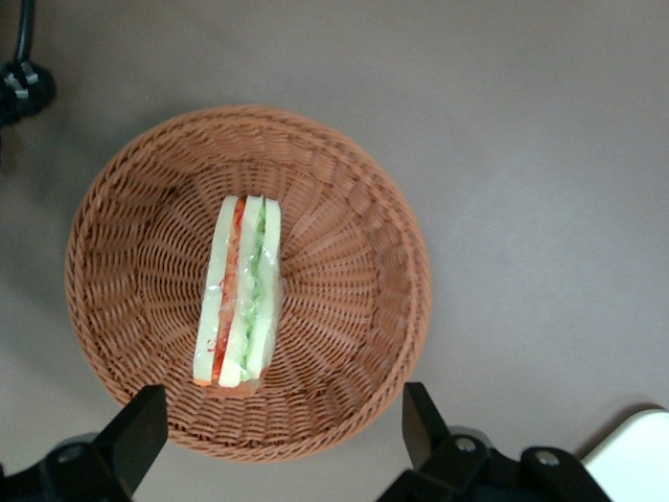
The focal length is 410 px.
### If I'm looking through this camera, how far away is the sandwich located at (239,294)?
[a] 453mm
[b] 285mm
[c] 179mm
[d] 112mm
b

### Work out whether the spot at (408,407) or the basket located at (345,209) is the more distant one.
[a] the spot at (408,407)
[b] the basket located at (345,209)
b

### Less than 140mm from the camera: is that where the spot at (353,118) is?
[a] Yes
[b] No
b

### What's the camera depth reading for the spot at (586,155)?
[a] 348mm
[b] 127mm
[c] 210mm
a

### Which one is more in the foreground, the spot at (157,398) or the spot at (523,223)?
[a] the spot at (523,223)
[b] the spot at (157,398)
b

### Measure the sandwich located at (239,294) to the basket located at (345,209), straight line.
[a] 750mm
[b] 221mm
[c] 407mm
[d] 120mm
d

### Give me the range from the camera to the spot at (56,186).
[a] 79mm
[b] 791mm
[c] 367mm
[d] 170mm
c

### Can you tell how far the spot at (365,68) is from the camera?
[a] 340mm
[b] 159mm
a

